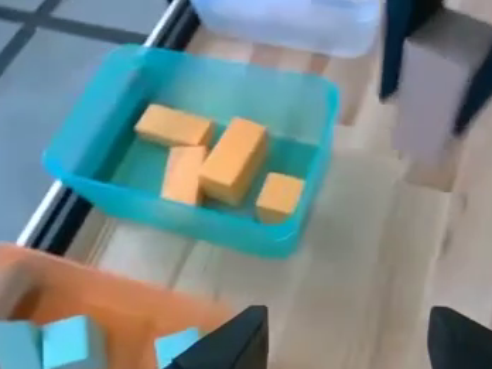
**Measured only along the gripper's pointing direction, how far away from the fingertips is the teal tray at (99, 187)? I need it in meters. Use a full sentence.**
Along where the gripper points, the separation between its tips and the teal tray at (99, 187) is 0.206 m.

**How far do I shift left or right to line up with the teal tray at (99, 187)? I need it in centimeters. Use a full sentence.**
The lateral move that lines the hand up with the teal tray at (99, 187) is 15.6 cm left.

